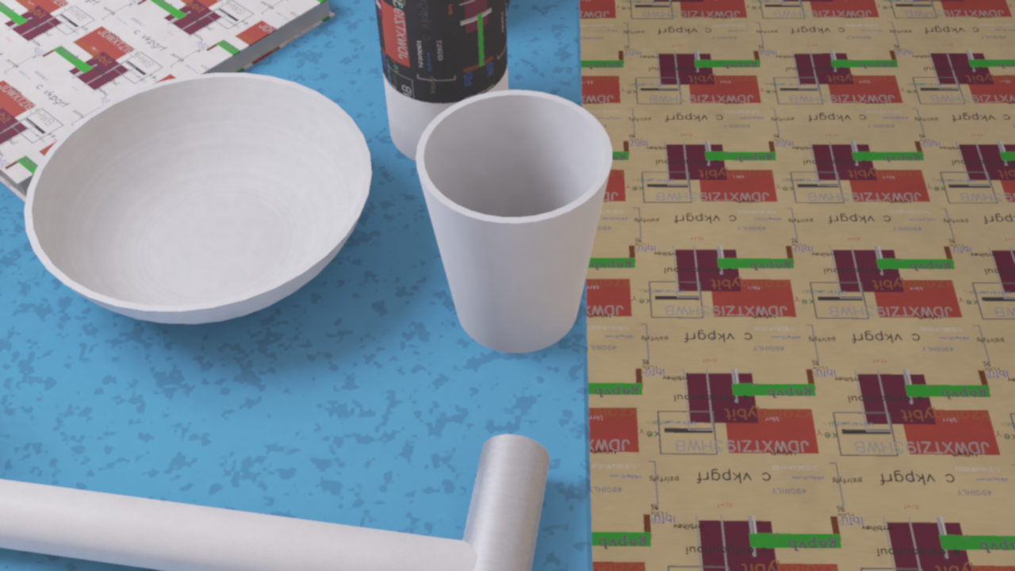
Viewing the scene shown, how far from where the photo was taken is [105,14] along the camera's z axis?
2.289 ft

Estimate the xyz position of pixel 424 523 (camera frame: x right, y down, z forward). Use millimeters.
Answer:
(-32, 92, 497)

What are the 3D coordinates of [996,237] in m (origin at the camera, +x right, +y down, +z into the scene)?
(0.544, -0.053, 1.439)

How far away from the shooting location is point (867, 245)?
4.709ft

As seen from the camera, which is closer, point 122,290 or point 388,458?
point 388,458

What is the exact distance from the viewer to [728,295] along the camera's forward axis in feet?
4.562

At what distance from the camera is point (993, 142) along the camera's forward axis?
5.064ft

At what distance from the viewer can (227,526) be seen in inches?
18.46

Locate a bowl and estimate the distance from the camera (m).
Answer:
(199, 197), 0.614 m

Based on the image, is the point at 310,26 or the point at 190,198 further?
the point at 310,26

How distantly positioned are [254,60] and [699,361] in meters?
0.751

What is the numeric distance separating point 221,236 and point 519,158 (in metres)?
0.149

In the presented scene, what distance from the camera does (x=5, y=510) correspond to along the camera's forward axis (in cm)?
47.7

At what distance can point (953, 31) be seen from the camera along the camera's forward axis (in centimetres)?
168.7

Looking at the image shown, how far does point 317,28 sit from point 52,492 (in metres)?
0.321

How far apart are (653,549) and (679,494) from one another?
0.065 m

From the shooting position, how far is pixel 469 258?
0.505 metres

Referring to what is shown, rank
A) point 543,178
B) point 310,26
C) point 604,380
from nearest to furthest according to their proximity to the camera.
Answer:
point 543,178, point 310,26, point 604,380
